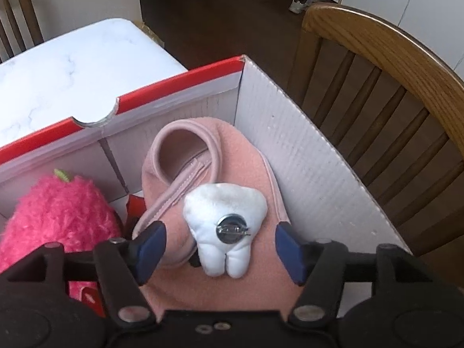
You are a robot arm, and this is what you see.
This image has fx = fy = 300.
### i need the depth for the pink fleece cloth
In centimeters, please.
19.4 cm.

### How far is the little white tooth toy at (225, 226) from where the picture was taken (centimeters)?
15.5 cm.

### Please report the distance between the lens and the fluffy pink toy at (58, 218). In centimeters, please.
13.1 cm.

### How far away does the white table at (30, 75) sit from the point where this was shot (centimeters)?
31.8 cm.

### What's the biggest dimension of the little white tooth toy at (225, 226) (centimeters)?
5.3 cm.

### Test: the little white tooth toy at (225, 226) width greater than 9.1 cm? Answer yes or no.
No.

